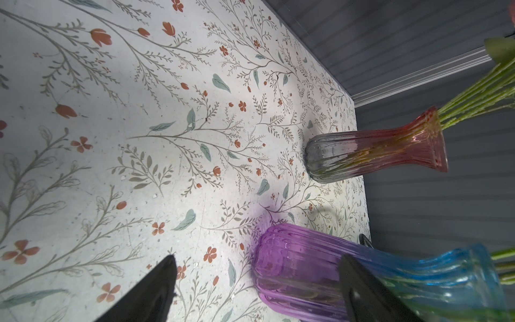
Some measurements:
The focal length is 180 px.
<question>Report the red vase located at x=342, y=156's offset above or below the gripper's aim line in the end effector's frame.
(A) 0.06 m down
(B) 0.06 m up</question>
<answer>A</answer>
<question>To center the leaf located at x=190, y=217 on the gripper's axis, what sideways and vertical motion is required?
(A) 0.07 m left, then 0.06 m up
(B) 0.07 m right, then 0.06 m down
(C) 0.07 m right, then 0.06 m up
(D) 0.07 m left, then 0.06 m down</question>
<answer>D</answer>
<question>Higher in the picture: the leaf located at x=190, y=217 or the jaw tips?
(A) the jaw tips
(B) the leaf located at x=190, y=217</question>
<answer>B</answer>
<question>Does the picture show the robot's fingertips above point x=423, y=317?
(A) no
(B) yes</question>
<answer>B</answer>
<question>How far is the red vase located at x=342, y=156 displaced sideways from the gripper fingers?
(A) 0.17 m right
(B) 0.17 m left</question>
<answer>A</answer>
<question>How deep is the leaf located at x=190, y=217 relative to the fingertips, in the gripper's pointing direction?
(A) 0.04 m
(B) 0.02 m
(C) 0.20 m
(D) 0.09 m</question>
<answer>D</answer>
